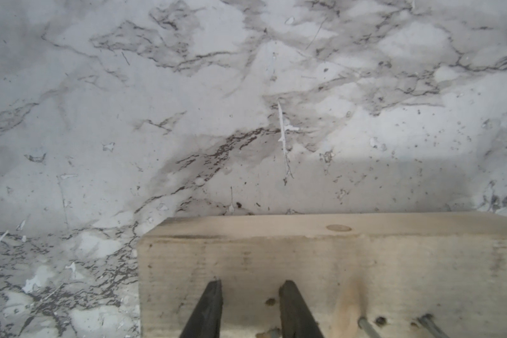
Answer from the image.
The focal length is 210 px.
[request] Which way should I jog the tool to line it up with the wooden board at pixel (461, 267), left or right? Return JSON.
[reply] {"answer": "right"}
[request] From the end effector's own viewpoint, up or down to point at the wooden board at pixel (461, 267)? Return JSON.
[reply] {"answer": "up"}
